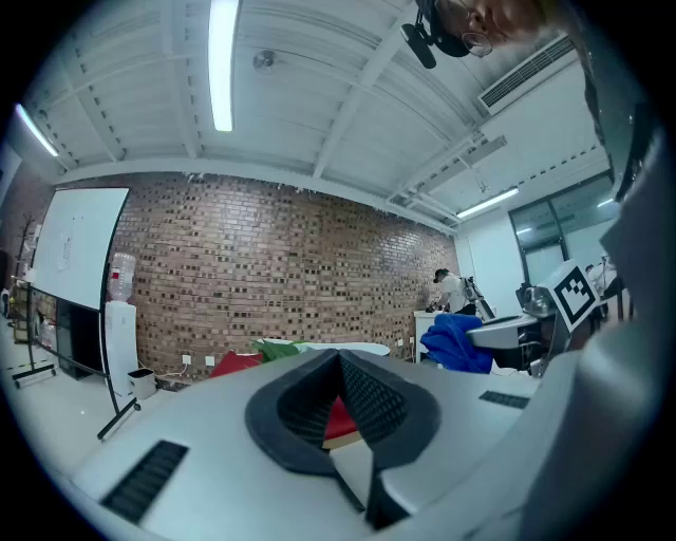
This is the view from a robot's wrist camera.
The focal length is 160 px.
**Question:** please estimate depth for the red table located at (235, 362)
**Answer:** Around 0.654 m.

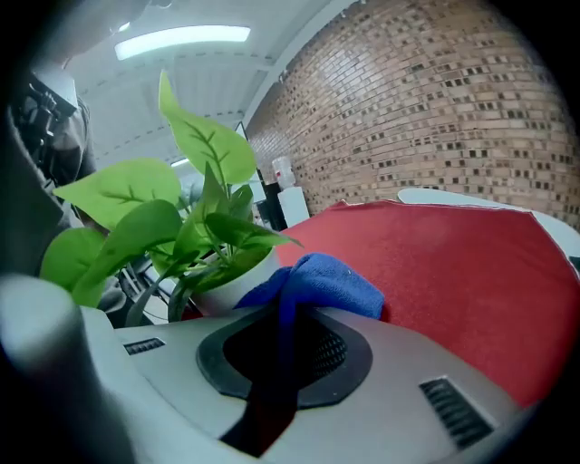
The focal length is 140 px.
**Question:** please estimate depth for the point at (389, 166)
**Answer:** Around 1.202 m.

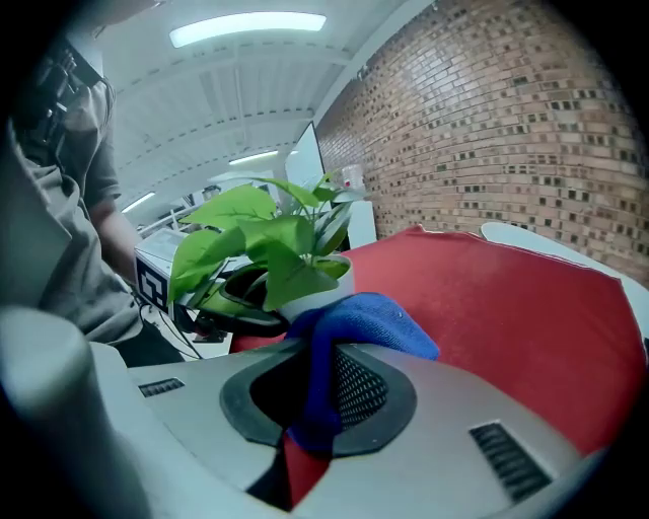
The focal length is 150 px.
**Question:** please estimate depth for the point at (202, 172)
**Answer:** Around 4.401 m.

